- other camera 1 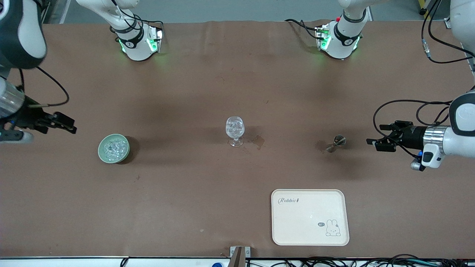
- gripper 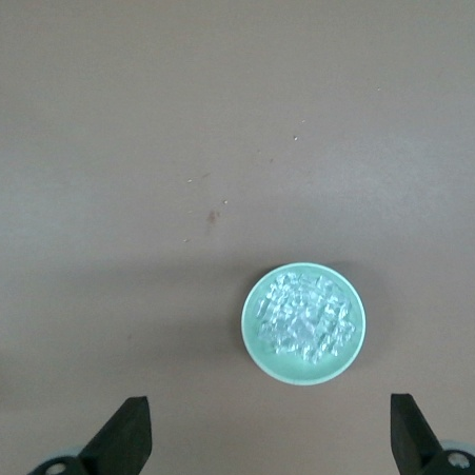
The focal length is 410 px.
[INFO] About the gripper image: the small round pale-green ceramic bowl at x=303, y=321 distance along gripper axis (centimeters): 30.3
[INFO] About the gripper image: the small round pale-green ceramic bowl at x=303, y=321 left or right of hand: right
